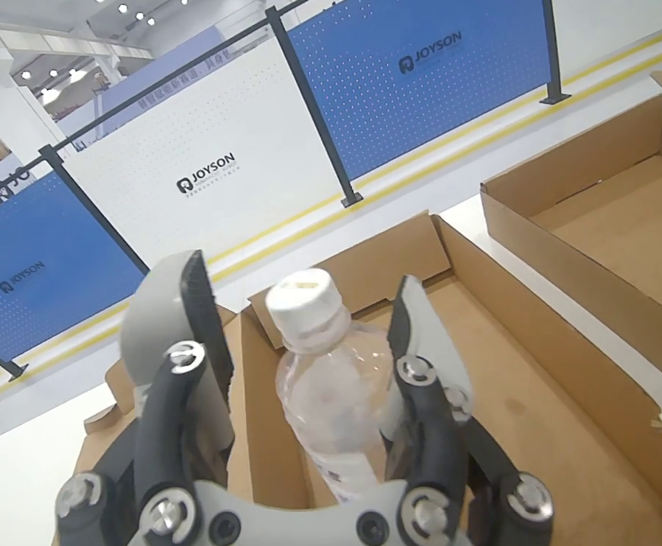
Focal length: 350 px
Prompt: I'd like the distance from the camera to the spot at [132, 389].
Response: 0.382 m

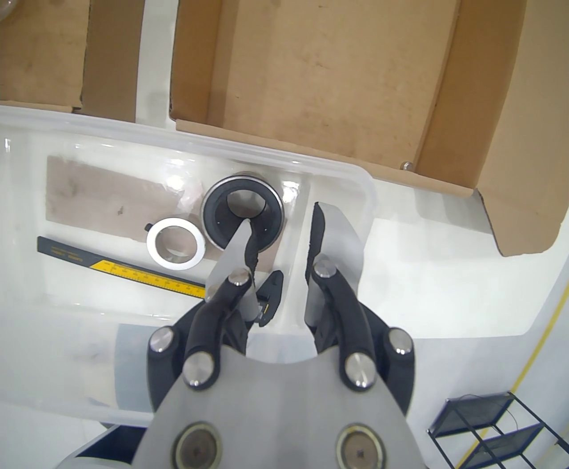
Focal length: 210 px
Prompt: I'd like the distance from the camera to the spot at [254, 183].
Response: 0.124 m

